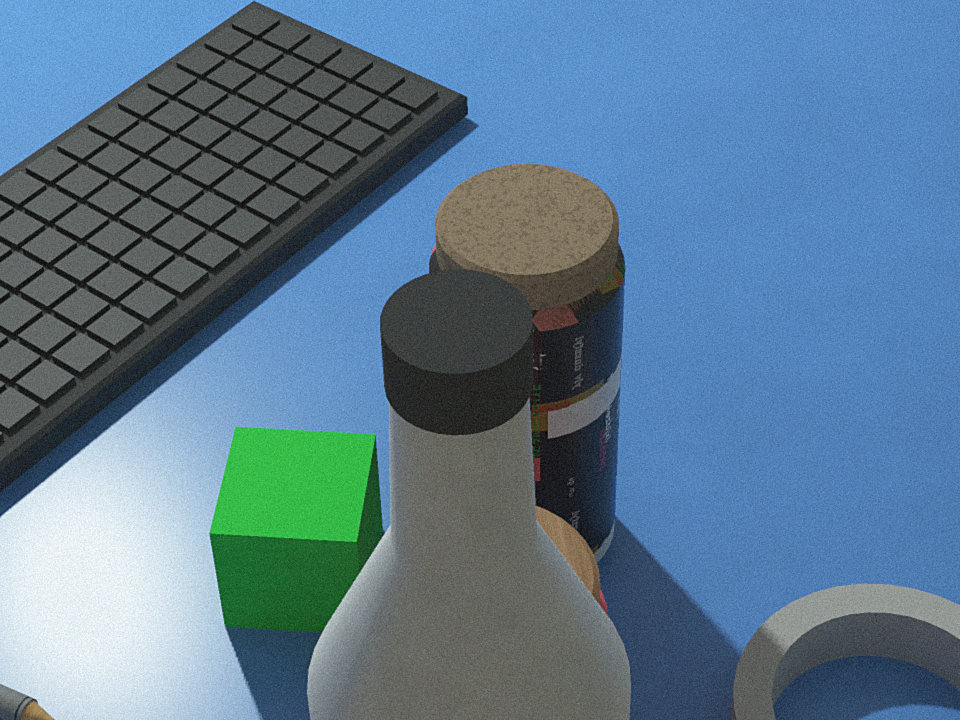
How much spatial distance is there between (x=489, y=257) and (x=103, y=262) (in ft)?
0.85

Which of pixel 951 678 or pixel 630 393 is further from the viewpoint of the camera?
pixel 630 393

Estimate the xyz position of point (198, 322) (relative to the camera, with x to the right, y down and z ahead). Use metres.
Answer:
(-0.114, -0.015, 0.836)

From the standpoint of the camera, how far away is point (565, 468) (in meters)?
0.69

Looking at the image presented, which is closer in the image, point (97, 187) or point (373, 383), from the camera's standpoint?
point (373, 383)

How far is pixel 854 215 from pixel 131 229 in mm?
309

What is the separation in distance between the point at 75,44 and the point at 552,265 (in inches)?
16.90

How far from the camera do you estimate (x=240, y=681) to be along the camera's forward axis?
2.343ft

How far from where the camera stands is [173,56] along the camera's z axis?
3.137 ft

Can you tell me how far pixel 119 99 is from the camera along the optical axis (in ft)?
3.06

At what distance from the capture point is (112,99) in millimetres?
933

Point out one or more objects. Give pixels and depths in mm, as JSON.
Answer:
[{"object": "block", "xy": [294, 525], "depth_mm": 698}]

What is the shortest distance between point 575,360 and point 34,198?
1.057 feet

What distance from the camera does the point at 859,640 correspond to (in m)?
0.71

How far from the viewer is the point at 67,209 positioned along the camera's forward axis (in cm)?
87.4

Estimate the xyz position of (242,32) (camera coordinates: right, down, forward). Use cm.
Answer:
(-11.2, -15.4, 96.8)

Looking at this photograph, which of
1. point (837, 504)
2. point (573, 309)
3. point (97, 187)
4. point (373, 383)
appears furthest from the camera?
point (97, 187)

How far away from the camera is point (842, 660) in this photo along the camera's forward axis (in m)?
0.72
